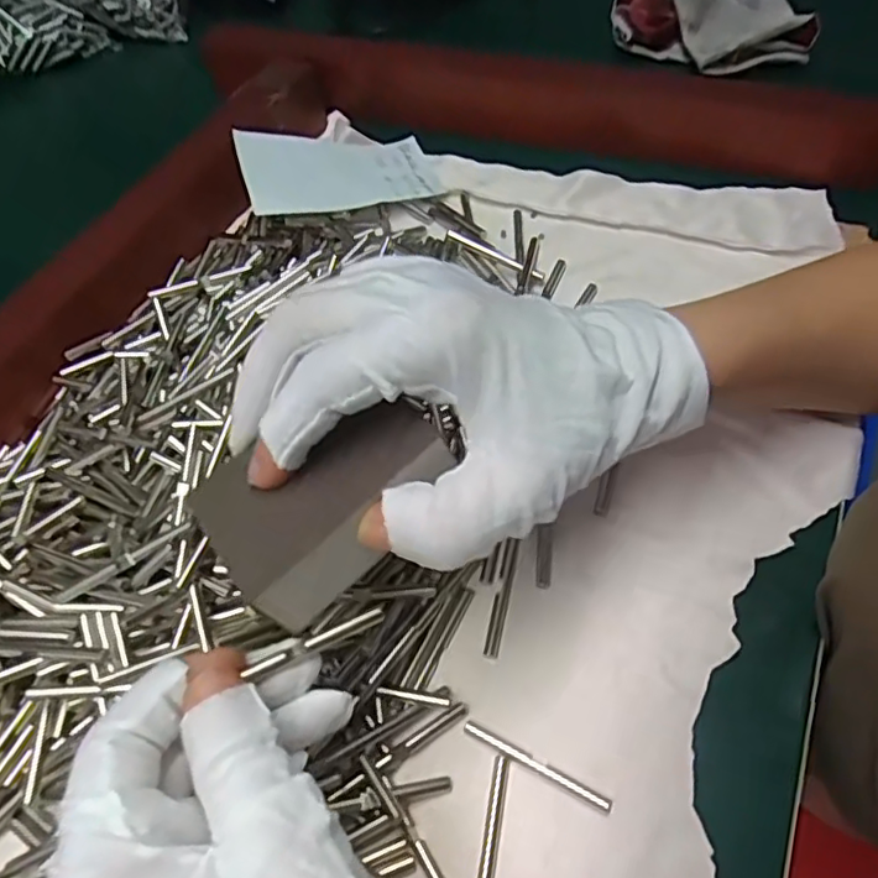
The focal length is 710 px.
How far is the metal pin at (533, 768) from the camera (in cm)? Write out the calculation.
Edge pixels: (464, 725), (611, 809)
Physical span: about 5.7 cm
Span in pixels = sqrt((611 - 464)^2 + (809 - 725)^2) = 169 px
Depth = focal length * physical span / span in pixels = 710 * 5.7 / 169 = 23.9 cm
